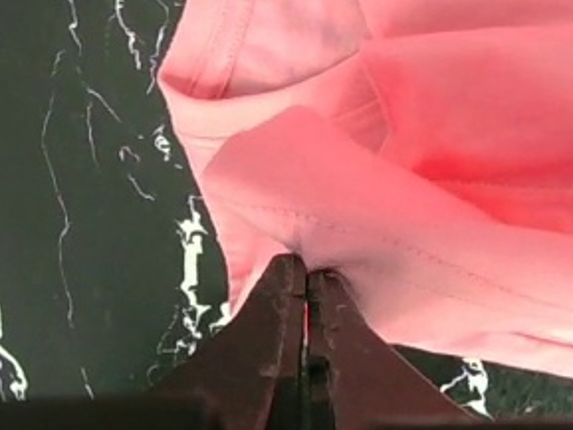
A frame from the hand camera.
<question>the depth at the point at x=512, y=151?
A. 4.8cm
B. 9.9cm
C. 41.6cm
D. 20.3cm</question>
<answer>D. 20.3cm</answer>
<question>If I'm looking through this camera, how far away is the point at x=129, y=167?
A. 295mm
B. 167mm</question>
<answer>A. 295mm</answer>
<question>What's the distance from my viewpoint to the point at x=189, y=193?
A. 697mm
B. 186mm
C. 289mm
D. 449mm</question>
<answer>C. 289mm</answer>
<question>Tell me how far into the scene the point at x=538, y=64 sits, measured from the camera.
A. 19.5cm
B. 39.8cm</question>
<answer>A. 19.5cm</answer>
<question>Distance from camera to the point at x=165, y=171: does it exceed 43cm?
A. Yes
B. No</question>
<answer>B. No</answer>
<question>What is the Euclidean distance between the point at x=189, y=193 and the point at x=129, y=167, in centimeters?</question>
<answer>2.6cm</answer>
